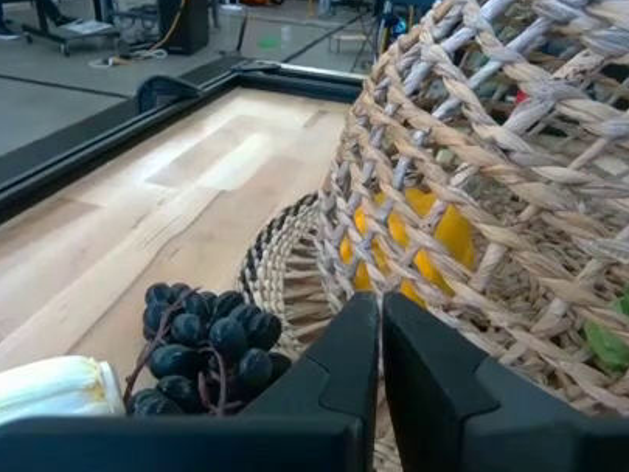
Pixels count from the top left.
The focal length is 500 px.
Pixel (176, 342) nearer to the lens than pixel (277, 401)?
No
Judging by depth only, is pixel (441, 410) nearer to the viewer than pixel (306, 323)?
Yes
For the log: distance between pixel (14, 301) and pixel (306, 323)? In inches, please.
4.9 in
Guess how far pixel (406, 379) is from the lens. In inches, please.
3.2 in
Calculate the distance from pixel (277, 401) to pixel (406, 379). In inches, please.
1.1 in
